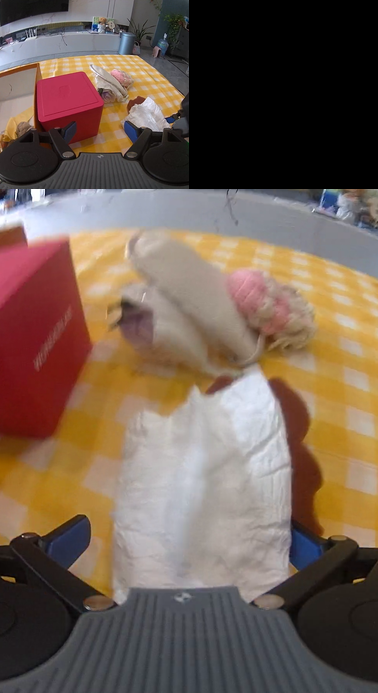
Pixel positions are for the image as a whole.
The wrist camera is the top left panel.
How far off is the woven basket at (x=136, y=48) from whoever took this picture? Approx. 1.7 m
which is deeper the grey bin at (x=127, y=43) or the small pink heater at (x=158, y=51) The small pink heater
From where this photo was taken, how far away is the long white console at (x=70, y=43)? Approx. 1.5 m
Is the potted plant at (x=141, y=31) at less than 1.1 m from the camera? No
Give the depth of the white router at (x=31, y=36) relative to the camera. Approx. 1.3 m
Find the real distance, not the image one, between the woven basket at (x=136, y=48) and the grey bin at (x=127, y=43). Approx. 0.3 m
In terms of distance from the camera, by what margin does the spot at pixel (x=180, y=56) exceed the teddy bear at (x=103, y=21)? Approx. 0.7 m
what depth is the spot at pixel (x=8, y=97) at Approx. 0.3 m
